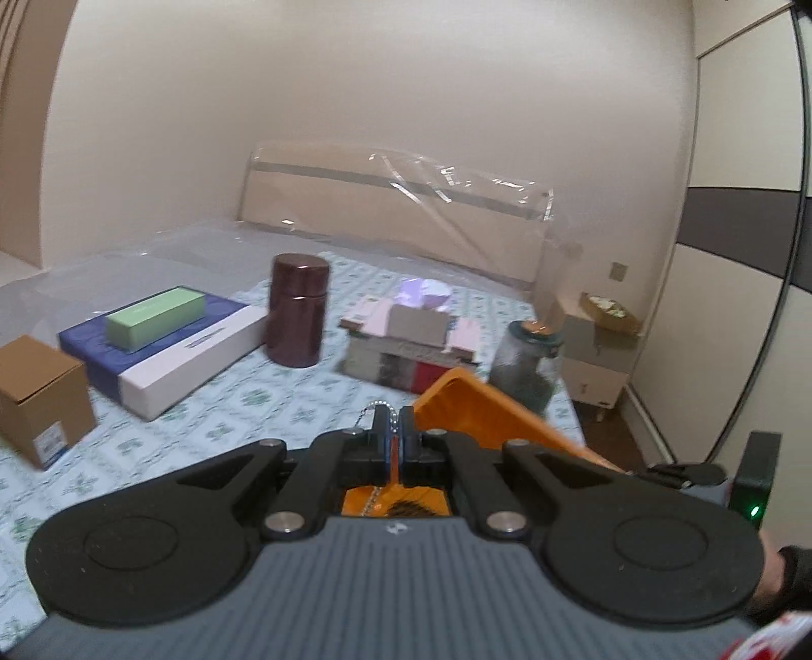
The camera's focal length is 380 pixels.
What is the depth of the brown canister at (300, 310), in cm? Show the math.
Real size ≈ 10.2 cm
Edges: (269, 307), (325, 313)
Size in pixels = sqrt((325 - 269)^2 + (313 - 307)^2) = 56 px
Depth = focal length * real size / size in pixels = 380 * 10.2 / 56 = 69.2 cm
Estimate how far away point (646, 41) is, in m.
1.243
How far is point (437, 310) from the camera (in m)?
0.590
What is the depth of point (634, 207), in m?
1.563
